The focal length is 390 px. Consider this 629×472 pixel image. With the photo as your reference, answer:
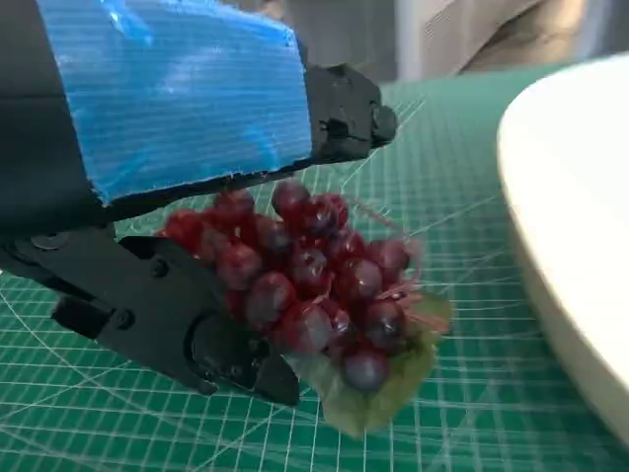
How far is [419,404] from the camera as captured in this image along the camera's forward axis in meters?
0.15

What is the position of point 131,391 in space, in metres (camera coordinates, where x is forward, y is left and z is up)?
(0.171, 0.081, -0.069)

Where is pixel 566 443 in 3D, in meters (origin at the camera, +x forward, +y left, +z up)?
(0.128, -0.084, -0.069)

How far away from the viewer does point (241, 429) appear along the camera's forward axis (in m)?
0.15

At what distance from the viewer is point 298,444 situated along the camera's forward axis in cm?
14.2

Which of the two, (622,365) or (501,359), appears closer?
(622,365)

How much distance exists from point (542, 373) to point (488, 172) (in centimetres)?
14.2

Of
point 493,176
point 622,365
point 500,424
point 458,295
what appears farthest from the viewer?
point 493,176

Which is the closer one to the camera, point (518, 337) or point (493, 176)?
point (518, 337)

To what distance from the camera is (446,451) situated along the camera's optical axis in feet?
0.43

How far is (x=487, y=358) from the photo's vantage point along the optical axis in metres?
0.15

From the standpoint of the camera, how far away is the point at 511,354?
0.15 m

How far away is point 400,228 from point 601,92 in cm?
13.0

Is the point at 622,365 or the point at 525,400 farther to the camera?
the point at 525,400

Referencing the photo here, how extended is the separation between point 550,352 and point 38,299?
26.8 cm

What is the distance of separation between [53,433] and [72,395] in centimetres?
1.7

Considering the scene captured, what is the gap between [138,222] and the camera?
26.5 cm

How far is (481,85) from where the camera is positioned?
13.70 inches

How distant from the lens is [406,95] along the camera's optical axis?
0.36 metres

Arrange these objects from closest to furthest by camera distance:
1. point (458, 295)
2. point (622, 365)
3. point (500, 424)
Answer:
point (622, 365), point (500, 424), point (458, 295)

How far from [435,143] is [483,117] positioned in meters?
0.05

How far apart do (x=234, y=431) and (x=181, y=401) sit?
0.097ft

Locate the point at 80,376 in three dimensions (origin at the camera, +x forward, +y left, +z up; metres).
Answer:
(0.181, 0.111, -0.067)
